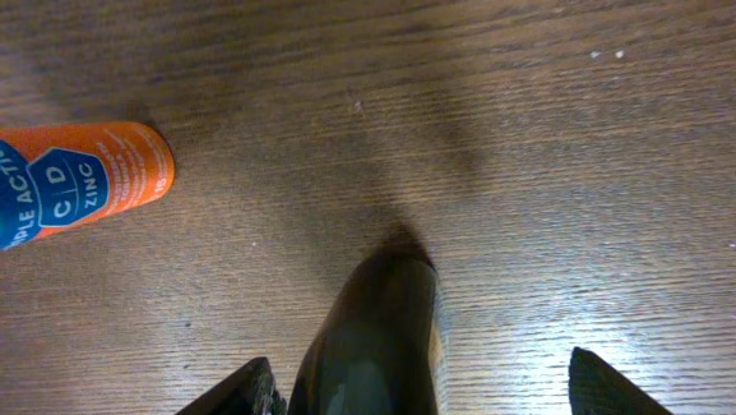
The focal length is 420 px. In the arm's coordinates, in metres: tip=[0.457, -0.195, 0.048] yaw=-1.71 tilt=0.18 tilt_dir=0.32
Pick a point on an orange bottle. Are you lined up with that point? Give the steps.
Orange bottle: at (83, 171)
Going straight down, the gripper lands at: (417, 282)
Offset right in the image ≈ -0.087 m
Offset up in the image ≈ 0.043 m
Image right, in the arm's axes = (cos(yaw), sin(yaw)) = (cos(-1.71), sin(-1.71)) = (-0.139, -0.990)
Image up, in the arm's axes = (-sin(yaw), cos(yaw)) = (0.990, -0.139)
Move = offset right * image right + offset up * image up = -0.087 * (-0.139, -0.990) + 0.043 * (0.990, -0.139) = (0.055, 0.080) m
Goal = tip + move = (0.457, -0.195) + (0.055, 0.080) = (0.512, -0.115) m
Distance to move = sqrt(0.055^2 + 0.080^2) = 0.097 m
Lined up (within 0.02 m)? 0.097 >= 0.02, so no
